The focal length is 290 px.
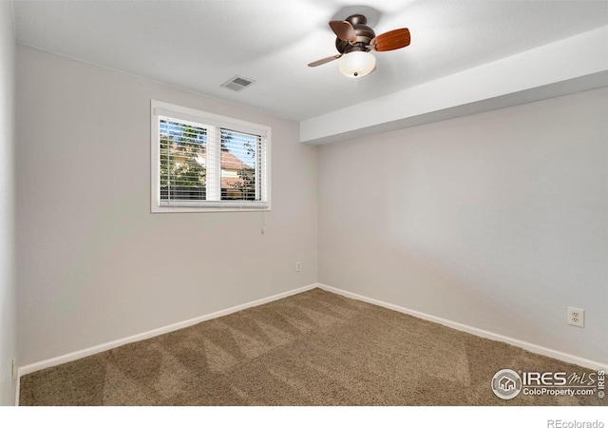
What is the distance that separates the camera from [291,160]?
3826 millimetres

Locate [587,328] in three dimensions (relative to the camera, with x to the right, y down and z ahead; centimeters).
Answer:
(213, 86, 221)

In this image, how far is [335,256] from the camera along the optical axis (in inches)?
157

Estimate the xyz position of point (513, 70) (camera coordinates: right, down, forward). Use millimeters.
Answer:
(1577, -1077, 2217)

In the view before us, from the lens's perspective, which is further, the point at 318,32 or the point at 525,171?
the point at 525,171

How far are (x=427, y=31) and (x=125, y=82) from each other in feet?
7.85

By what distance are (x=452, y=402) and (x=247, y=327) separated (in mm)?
1810

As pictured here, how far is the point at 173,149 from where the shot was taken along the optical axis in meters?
2.83

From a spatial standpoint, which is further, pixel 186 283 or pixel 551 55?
pixel 186 283

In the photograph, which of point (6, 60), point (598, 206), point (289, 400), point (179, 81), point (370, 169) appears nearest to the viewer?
point (6, 60)

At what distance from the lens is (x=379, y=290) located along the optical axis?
352 cm

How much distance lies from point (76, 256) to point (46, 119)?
1.03 m

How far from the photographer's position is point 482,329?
2.71m

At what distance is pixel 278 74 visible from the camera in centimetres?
254

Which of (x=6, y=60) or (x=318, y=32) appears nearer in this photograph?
(x=6, y=60)

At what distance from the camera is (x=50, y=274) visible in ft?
7.13

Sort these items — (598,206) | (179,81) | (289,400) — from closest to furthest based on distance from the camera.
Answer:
(289,400) → (598,206) → (179,81)

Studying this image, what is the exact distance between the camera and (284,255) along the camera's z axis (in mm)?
3801

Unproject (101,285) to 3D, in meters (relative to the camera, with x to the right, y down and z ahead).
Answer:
(-1.65, 0.58, 2.39)

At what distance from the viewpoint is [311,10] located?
5.68ft

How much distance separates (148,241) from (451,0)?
9.32 ft

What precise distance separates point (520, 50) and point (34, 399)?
4.02 meters

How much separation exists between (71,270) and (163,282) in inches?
28.2
